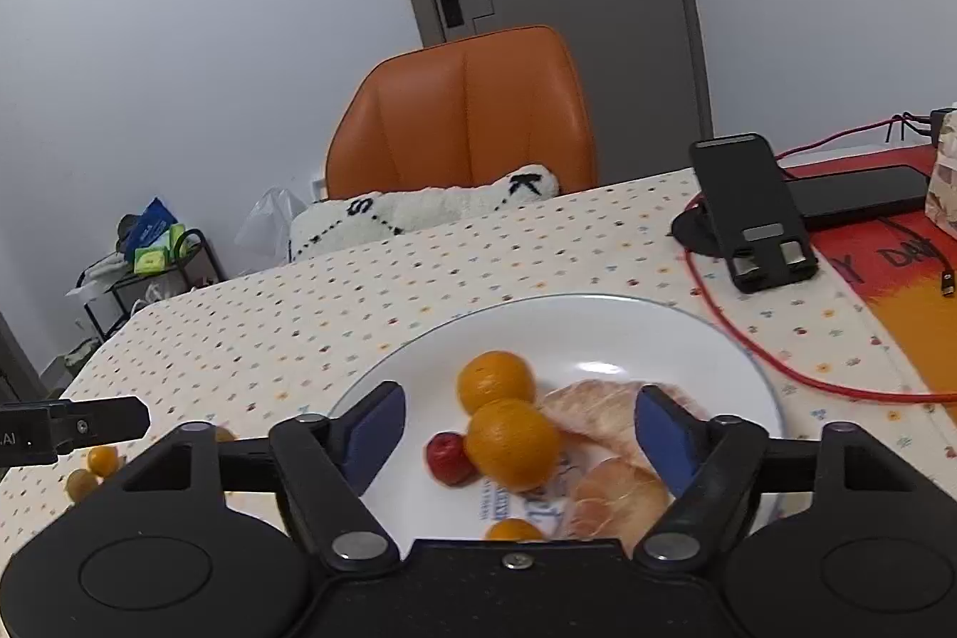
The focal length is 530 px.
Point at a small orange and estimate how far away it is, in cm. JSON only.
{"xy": [495, 375], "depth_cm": 24.7}
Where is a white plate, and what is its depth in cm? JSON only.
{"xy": [571, 337], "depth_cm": 27.9}
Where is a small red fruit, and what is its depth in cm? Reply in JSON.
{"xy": [448, 462], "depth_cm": 22.8}
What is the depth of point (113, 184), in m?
1.647
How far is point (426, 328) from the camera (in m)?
0.370
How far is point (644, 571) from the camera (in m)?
0.053
